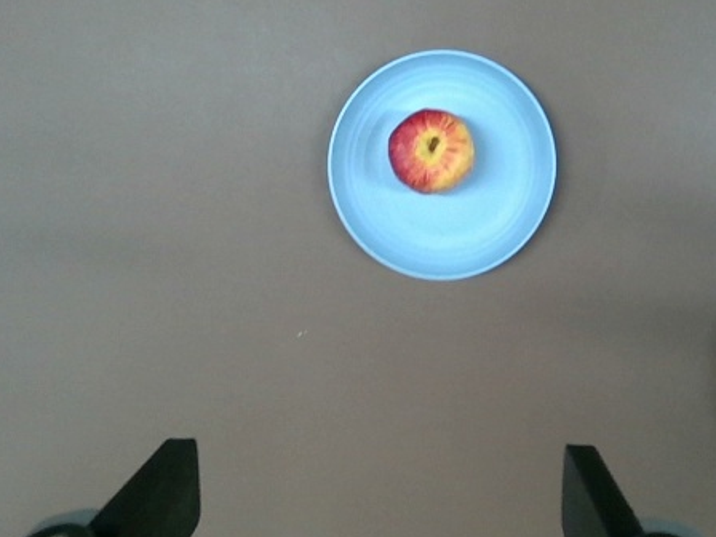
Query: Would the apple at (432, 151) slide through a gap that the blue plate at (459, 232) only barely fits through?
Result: yes
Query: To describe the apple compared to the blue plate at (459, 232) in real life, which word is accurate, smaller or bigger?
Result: smaller
